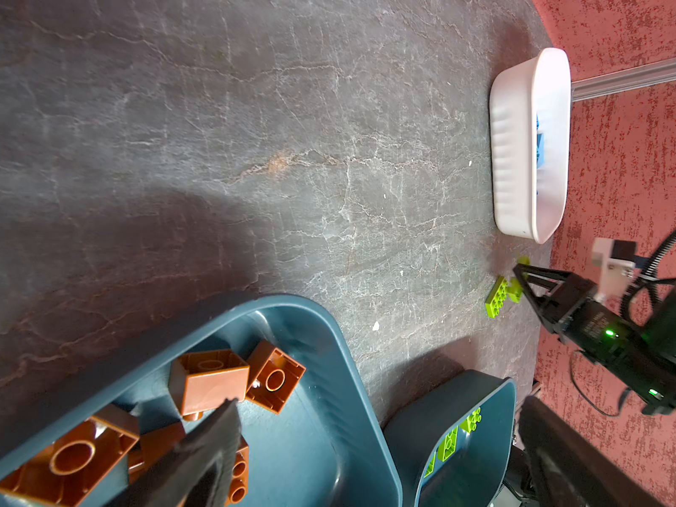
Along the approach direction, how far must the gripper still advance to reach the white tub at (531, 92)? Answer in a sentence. The axial distance from the jaws to the white tub is 12.9in.
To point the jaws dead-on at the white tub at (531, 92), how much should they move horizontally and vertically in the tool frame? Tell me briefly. The gripper should go 7.4in right and 3.7in up.
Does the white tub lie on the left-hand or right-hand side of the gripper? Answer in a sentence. The lateral correction needed for the white tub is to the right.
